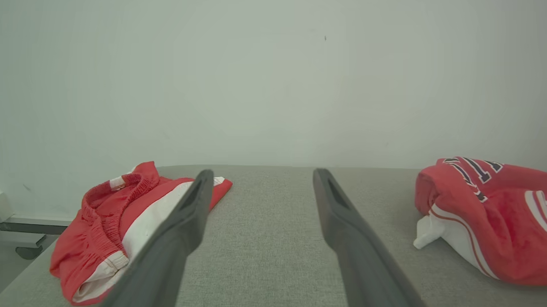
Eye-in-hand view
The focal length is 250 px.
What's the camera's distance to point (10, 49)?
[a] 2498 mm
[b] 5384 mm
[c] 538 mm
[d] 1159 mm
c
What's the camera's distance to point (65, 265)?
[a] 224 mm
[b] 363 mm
a
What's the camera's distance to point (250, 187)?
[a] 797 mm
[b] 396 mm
b
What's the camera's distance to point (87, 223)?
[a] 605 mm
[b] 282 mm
b
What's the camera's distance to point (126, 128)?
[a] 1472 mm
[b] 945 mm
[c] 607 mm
c
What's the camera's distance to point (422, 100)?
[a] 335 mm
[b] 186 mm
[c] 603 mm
c
